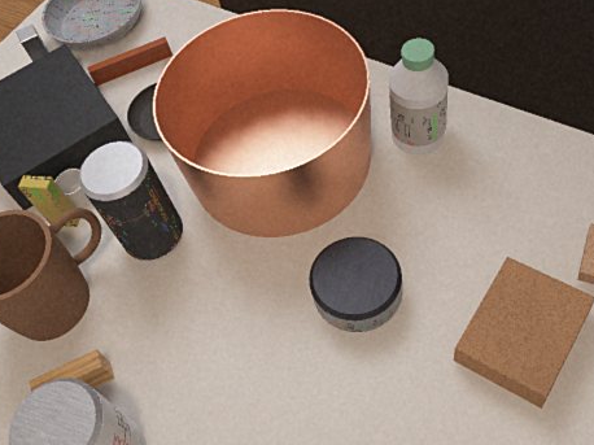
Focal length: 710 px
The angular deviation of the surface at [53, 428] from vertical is 90 degrees.
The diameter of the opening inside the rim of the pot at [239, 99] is 20.7 centimeters.
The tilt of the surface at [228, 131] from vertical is 90 degrees.
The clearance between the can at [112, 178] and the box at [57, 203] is 5.7 centimeters.
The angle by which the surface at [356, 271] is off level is 0 degrees.
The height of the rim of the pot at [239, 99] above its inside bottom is 11.5 centimeters.
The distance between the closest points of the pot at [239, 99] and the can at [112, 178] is 2.0 centimeters.
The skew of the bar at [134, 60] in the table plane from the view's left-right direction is 22 degrees.
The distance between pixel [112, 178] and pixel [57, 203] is 12.0 centimeters.
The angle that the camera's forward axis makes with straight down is 32 degrees.
